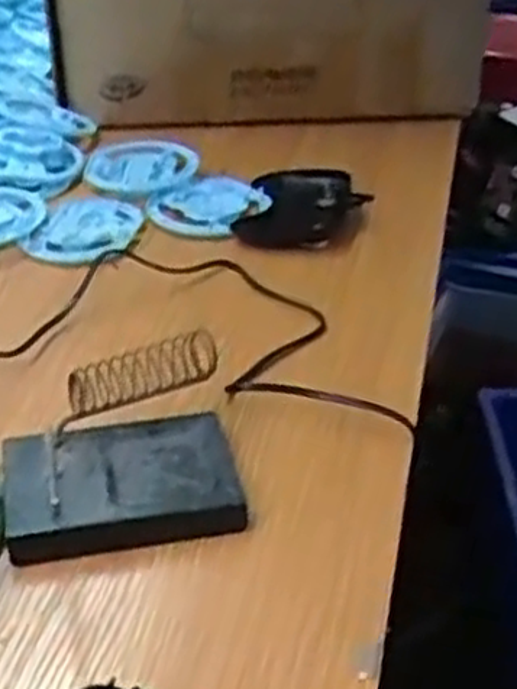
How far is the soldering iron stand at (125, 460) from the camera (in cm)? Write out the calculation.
Edges: (2, 492), (230, 445)
Actual size ≈ 13.1 cm
Apparent size = √((230 − 2)² + (492 − 445)²) = 233 px
Focal length ≈ 990 px
Distance = focal length × actual size / apparent size = 990 × 13.1 / 233 = 55.7 cm
